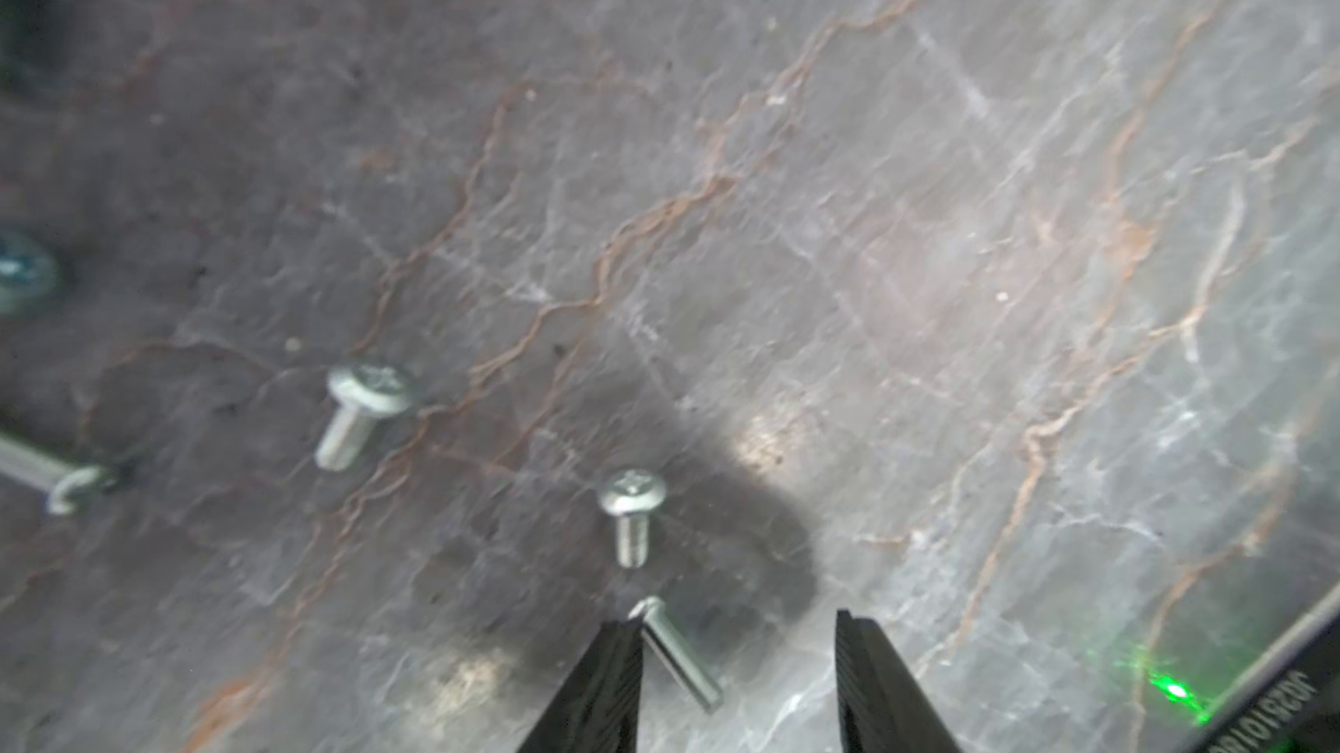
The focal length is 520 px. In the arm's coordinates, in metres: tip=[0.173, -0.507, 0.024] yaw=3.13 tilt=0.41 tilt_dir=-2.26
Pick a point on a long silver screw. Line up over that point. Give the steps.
Long silver screw: at (678, 654)
Going straight down, the gripper lands at: (717, 622)
Offset right in the image: about -0.008 m
Offset up in the image: about -0.005 m
Image right, in the arm's axes = (cos(yaw), sin(yaw)) = (cos(3.13), sin(3.13)) = (-1.000, 0.012)
Image up, in the arm's axes = (-sin(yaw), cos(yaw)) = (-0.012, -1.000)
Move = offset right * image right + offset up * image up = -0.008 * (-1.000, 0.012) + (-0.005) * (-0.012, -1.000) = (0.008, 0.005) m
Target = tip + move = (0.173, -0.507) + (0.008, 0.005) = (0.181, -0.502) m
Distance to move = sqrt(0.008^2 + 0.005^2) = 0.009 m
Lined up to begin with (within 0.02 m)? 0.009 < 0.02, so yes
